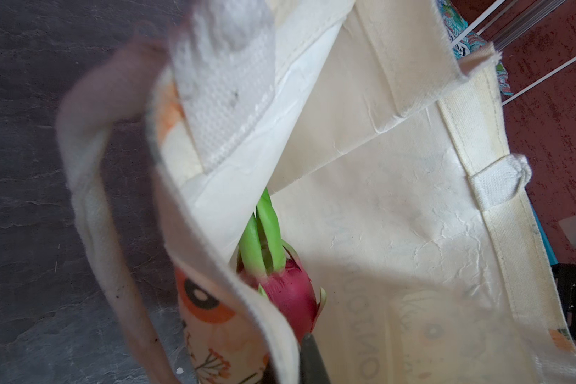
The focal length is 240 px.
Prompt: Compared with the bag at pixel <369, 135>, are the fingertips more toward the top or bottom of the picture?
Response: bottom

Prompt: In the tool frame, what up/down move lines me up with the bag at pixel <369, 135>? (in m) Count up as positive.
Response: 0.061

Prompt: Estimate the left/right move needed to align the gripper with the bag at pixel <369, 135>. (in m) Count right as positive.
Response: 0.047

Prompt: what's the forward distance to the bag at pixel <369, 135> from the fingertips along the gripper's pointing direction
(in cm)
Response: 8.7

